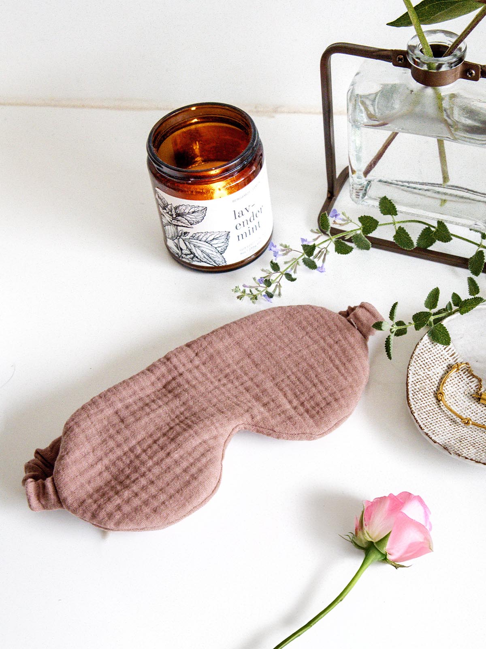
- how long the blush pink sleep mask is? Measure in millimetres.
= 229
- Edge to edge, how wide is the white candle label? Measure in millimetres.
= 67
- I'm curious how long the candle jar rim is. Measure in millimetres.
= 69
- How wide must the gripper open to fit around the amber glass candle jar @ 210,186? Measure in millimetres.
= 70
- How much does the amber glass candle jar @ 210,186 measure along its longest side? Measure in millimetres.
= 105
